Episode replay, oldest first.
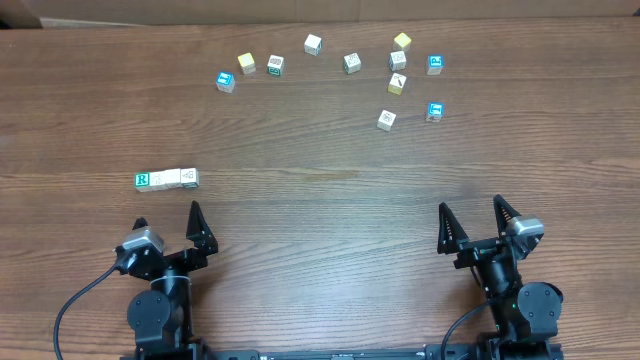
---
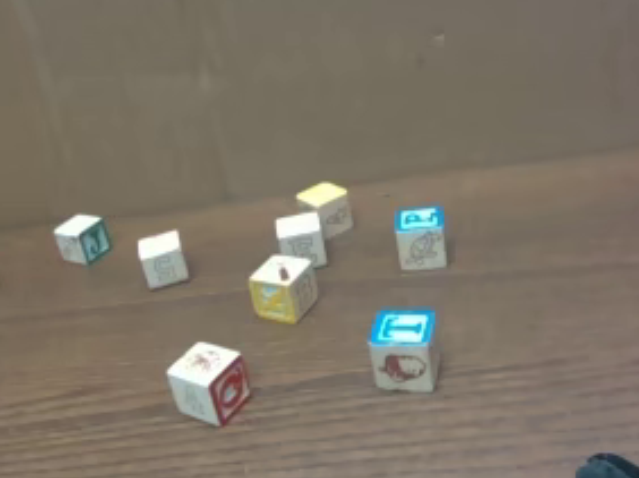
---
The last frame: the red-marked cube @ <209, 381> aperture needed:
4.7 centimetres
